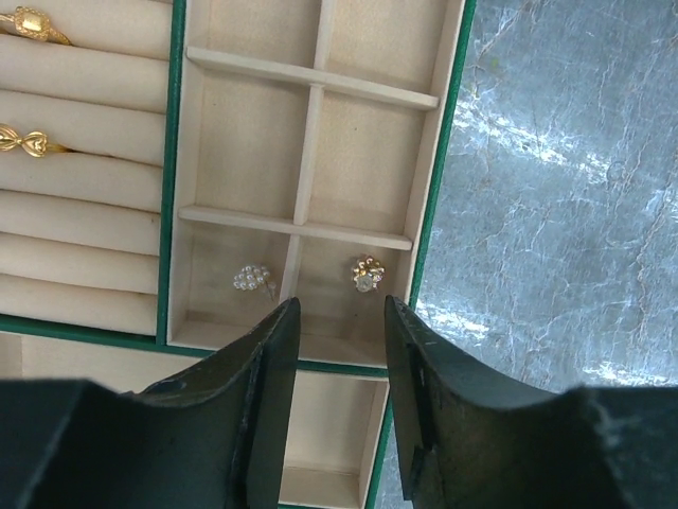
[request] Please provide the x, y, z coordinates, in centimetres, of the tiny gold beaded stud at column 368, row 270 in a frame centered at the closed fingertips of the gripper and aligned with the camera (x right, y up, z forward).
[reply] (1.0, 1.3, 0.9)
